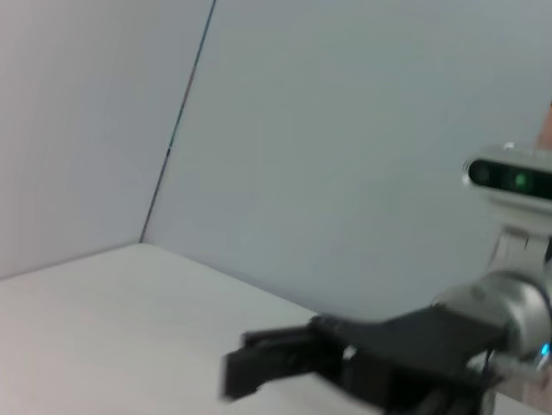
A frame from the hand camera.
distance camera the spot at pixel (217, 390)
Don't use digits.
Answer:
Twenty-four inches
Distance between the spot at pixel (401, 260) and the spot at pixel (99, 146) please
Don't use digits.
Answer:
Thirteen inches
How far does the camera sit from the spot at pixel (99, 146)? Don't use digits.
Answer:
Thirty inches
How far from the camera would you say the spot at pixel (357, 251) is? Don't use digits.
Answer:
Thirty-three inches
Tell me the distance from the viewpoint to the spot at pixel (401, 260). Don't use digits.
Answer:
Thirty-three inches
What's the depth of the spot at pixel (29, 95) in this frame? Don't use digits.
Answer:
Twenty-five inches
In the actual world, the spot at pixel (357, 251) is how far from the spot at pixel (29, 95)? Don't use digits.
Answer:
Fifteen inches
How far away from the viewer does the spot at pixel (35, 280) sit? Don't use digits.
Answer:
Twenty-eight inches
